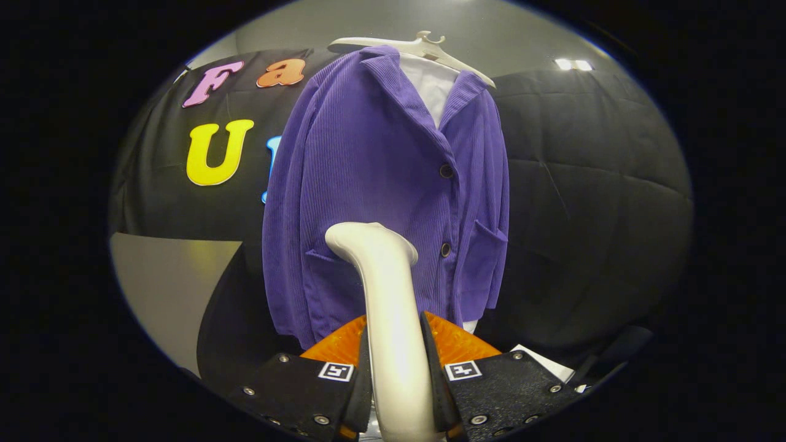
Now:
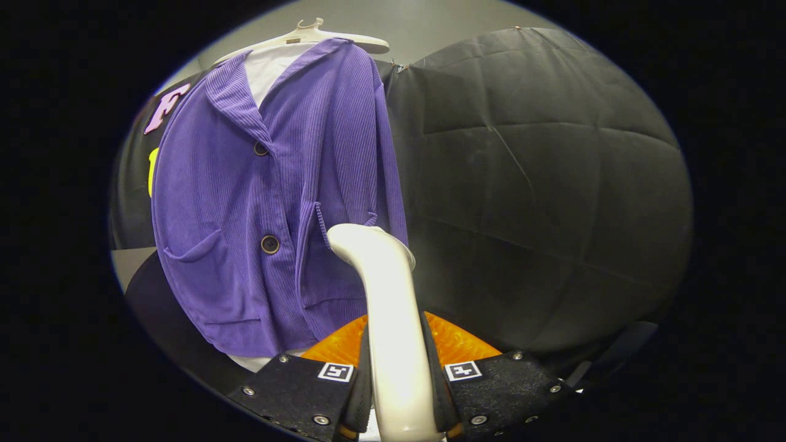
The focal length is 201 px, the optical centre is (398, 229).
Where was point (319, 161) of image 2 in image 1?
[480, 191]
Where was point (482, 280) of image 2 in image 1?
[519, 285]
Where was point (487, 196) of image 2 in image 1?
[532, 218]
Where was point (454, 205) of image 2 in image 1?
hidden
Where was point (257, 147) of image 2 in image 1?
[443, 170]
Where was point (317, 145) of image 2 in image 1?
[479, 179]
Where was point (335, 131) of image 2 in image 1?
[487, 169]
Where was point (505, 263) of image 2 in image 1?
[539, 272]
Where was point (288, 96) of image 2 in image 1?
[458, 129]
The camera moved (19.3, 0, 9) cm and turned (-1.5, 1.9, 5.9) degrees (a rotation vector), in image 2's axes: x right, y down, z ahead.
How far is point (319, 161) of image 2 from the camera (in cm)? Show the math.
In image 1: (480, 191)
Lens distortion: too large to triangulate
Depth by eye ≈ 19.6 cm
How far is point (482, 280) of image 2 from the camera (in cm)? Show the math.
In image 1: (519, 285)
Lens distortion: too large to triangulate
Depth by eye ≈ 54.9 cm
